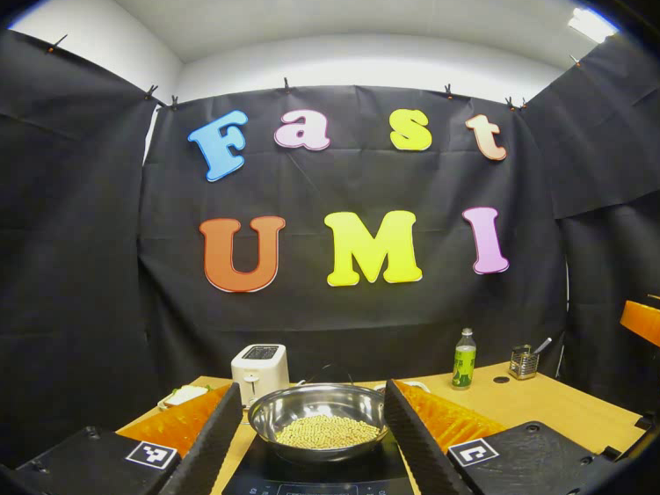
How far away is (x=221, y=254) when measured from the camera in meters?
0.940

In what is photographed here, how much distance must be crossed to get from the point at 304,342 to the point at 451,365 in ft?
1.800

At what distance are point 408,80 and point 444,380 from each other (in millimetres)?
1519

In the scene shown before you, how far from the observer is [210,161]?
1.015m

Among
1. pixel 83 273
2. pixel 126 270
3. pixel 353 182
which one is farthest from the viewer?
pixel 353 182

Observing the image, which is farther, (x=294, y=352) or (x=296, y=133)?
(x=296, y=133)

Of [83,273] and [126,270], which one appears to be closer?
[83,273]

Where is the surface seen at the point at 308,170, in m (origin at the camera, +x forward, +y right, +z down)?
(1.027, -0.081, -0.334)

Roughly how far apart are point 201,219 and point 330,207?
0.480 m

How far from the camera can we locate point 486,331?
87.1cm

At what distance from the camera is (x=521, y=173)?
971mm

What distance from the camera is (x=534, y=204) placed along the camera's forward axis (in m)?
0.935

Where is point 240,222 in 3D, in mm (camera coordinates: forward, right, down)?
(983, -325, -108)

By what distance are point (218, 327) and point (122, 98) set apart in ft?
3.879

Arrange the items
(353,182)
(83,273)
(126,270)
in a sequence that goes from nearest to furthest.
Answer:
(83,273)
(126,270)
(353,182)

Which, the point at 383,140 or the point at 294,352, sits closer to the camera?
the point at 294,352

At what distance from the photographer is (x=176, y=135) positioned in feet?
3.355

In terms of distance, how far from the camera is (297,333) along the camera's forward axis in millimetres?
906

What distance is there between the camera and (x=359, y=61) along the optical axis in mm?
1251

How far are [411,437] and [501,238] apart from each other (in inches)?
42.13

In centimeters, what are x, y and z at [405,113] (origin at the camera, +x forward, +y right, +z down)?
(109.5, 34.1, -68.0)

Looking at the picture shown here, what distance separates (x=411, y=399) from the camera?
0.112 meters

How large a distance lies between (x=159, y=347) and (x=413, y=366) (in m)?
0.939
